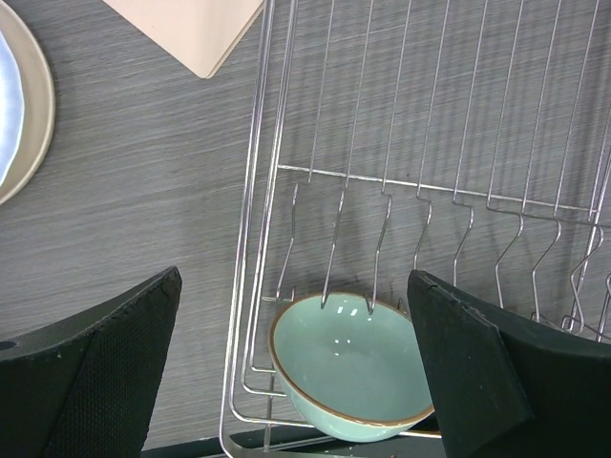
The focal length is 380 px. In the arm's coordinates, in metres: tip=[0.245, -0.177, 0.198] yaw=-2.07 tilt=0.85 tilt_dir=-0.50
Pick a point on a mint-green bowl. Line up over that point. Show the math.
Mint-green bowl: at (348, 364)
Where the gripper would land: (300, 246)
Error right in the image ≈ 0.036 m
Error up in the image ≈ -0.081 m
Image right, in the arm's axes = (cos(yaw), sin(yaw)) = (cos(-2.07), sin(-2.07)) = (-0.479, -0.878)
Image up, in the arm's axes = (-sin(yaw), cos(yaw)) = (0.878, -0.479)
Move = error right × image right + error up × image up = 0.036 × (-0.479, -0.878) + (-0.081) × (0.878, -0.479) = (-0.088, 0.007) m
Goal = tip + move = (0.245, -0.177) + (-0.088, 0.007) = (0.157, -0.170) m
Length of the move = √((-0.088)² + 0.007²) = 0.088 m
Lined up before moving (within 0.02 m)? 0.088 ≥ 0.02, so no
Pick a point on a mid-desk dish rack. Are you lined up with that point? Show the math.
Mid-desk dish rack: at (430, 135)
Where the gripper would land: (300, 246)
Error right in the image ≈ 0.113 m
Error up in the image ≈ 0.097 m
Image right, in the arm's axes = (cos(yaw), sin(yaw)) = (cos(-2.07), sin(-2.07)) = (-0.479, -0.878)
Image up, in the arm's axes = (-sin(yaw), cos(yaw)) = (0.878, -0.479)
Move = error right × image right + error up × image up = 0.113 × (-0.479, -0.878) + 0.097 × (0.878, -0.479) = (0.031, -0.146) m
Goal = tip + move = (0.245, -0.177) + (0.031, -0.146) = (0.276, -0.323) m
Length of the move = √(0.031² + (-0.146)²) = 0.149 m
Lined up (within 0.02 m)? 0.149 ≥ 0.02, so no
